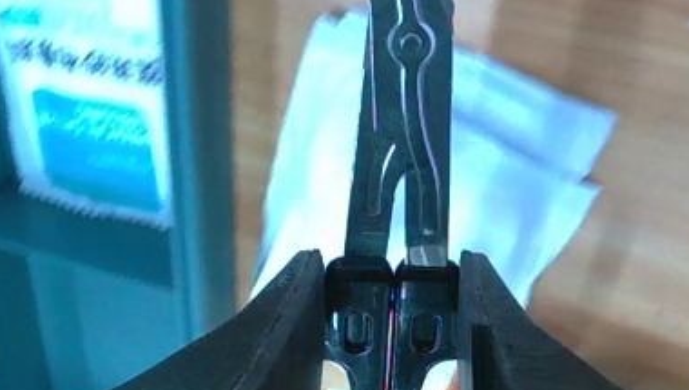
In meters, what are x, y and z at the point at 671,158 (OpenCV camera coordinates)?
(0.071, -0.008, 0.163)

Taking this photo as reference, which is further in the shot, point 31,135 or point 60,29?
point 31,135

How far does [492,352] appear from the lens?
0.304ft

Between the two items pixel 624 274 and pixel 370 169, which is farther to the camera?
pixel 624 274

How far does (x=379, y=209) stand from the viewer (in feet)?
0.45

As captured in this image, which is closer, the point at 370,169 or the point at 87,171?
the point at 370,169

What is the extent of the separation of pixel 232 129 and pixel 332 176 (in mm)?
31

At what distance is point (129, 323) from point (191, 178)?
9.2 centimetres

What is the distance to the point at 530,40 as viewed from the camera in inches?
6.38

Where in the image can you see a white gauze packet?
(461, 151)

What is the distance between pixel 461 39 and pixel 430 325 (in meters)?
0.06

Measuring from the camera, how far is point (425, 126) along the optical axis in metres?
0.13

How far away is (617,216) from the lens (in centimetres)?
17.5

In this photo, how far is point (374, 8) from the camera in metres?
0.12

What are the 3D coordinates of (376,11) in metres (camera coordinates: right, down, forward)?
(0.005, -0.030, 0.125)

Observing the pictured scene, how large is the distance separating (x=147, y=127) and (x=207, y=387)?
0.435 feet

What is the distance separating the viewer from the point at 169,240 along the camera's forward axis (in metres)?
0.22

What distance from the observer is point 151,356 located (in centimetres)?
26.1
